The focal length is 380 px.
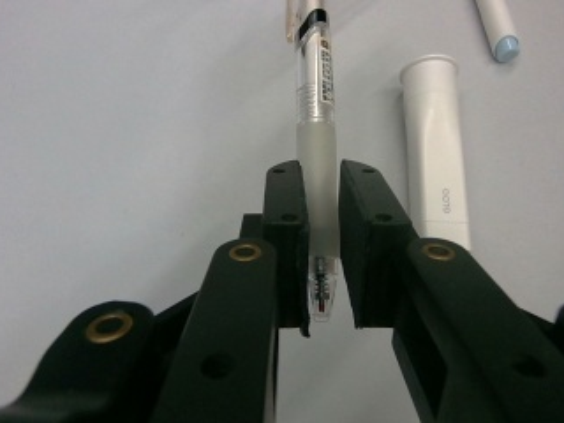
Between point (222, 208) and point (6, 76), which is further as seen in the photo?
point (6, 76)

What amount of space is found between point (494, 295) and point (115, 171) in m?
0.166

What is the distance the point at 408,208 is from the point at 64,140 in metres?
0.166

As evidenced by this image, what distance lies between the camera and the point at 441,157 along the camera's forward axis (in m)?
0.158

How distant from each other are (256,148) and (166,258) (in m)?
0.065

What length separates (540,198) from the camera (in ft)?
0.561

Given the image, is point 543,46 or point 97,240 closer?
point 97,240

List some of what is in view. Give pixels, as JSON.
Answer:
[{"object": "clear pen", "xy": [318, 80]}]

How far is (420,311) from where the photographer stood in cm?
7.0

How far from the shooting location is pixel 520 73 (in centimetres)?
19.4

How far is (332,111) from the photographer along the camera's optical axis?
9.8 cm

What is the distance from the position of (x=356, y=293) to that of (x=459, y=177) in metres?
0.092

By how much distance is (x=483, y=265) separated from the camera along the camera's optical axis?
16.2 centimetres

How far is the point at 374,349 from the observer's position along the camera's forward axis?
15.1 centimetres

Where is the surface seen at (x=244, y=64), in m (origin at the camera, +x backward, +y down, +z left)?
(-0.200, -0.077, 0.020)

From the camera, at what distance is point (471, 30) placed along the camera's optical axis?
0.203 metres

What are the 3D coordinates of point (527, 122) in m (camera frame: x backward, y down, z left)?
(-0.184, -0.044, -0.122)

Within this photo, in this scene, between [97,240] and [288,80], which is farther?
[288,80]
